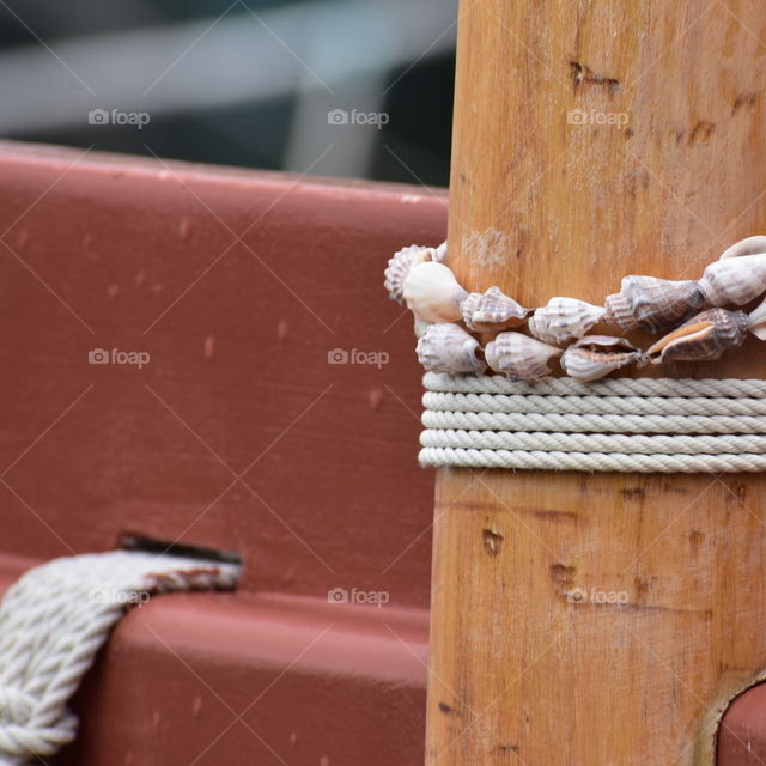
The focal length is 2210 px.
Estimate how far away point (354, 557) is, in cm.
54.5
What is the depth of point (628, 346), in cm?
45.9
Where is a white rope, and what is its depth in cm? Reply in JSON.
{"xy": [663, 424], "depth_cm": 45.8}
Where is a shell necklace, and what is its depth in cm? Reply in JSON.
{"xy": [721, 291], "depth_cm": 45.4}
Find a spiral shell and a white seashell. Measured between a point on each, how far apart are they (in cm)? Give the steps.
Spiral shell: at (652, 303), depth ≈ 45.3 cm
White seashell: at (701, 338), depth ≈ 44.9 cm
Difference in the image plane ≈ 1.2 cm
Depth difference = 45.3 − 44.9 = 0.4 cm
Total distance = √(difference in the image plane² + depth difference²) = √(1.2² + 0.4²) = 1.3 cm
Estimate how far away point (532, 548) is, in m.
0.468
